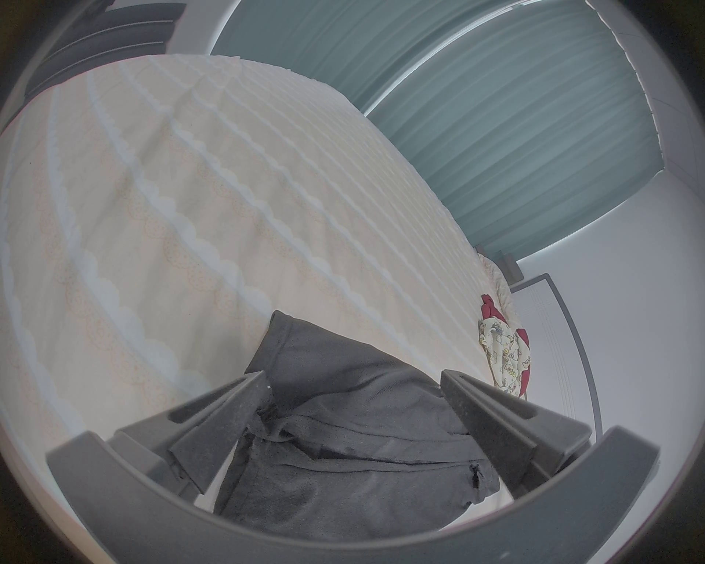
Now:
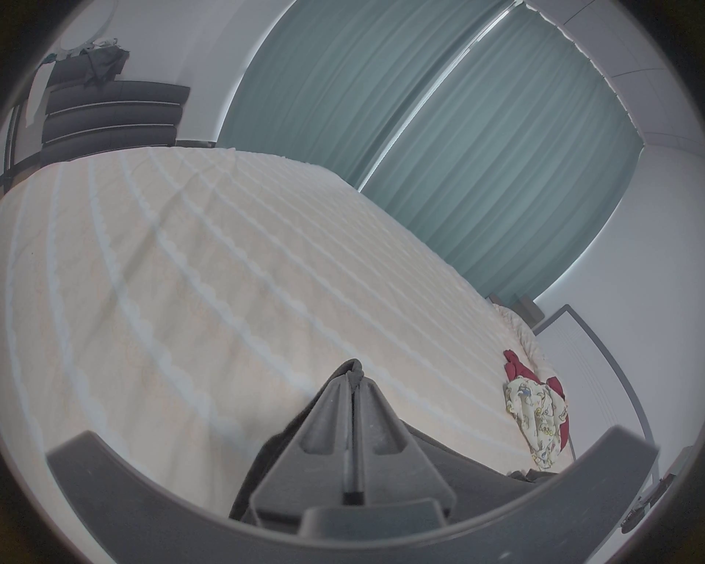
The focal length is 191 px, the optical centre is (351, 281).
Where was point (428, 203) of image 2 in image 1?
[434, 142]
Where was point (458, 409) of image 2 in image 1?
[442, 324]
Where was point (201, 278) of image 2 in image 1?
[222, 164]
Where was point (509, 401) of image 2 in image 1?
[482, 335]
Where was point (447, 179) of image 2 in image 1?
[458, 122]
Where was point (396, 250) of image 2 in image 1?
[399, 177]
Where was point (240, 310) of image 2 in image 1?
[262, 195]
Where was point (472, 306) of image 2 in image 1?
[460, 247]
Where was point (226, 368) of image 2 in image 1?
[252, 243]
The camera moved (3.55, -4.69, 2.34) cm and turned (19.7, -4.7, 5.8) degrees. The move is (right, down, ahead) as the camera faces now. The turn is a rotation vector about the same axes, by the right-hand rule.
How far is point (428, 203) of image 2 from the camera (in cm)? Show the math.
Match in image 1: (434, 142)
Lens distortion: too large to triangulate
Depth ~ 127.4 cm
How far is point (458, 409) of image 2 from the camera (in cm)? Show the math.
Match in image 1: (442, 324)
Lens distortion: too large to triangulate
Depth ~ 26.5 cm
